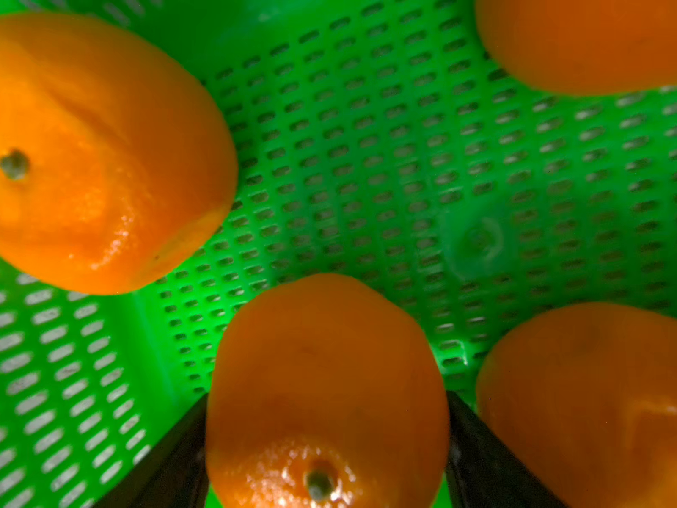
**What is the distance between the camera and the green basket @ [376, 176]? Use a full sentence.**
The z-distance from the camera to the green basket @ [376, 176] is 10.7 cm.

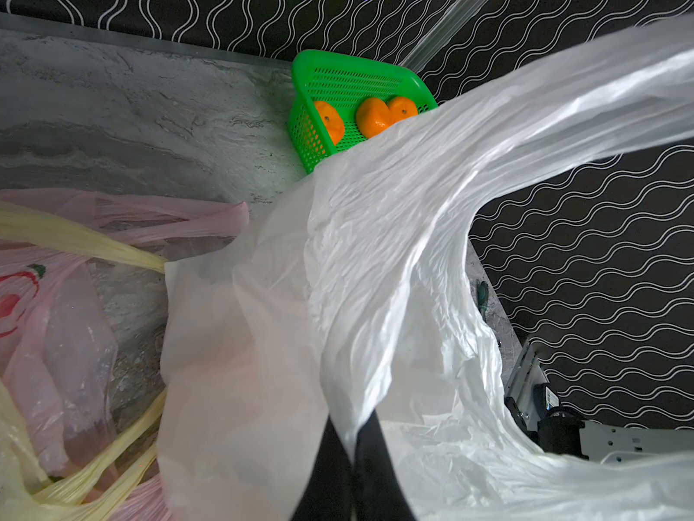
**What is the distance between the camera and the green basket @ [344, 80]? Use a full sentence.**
The z-distance from the camera to the green basket @ [344, 80] is 48.1 cm.

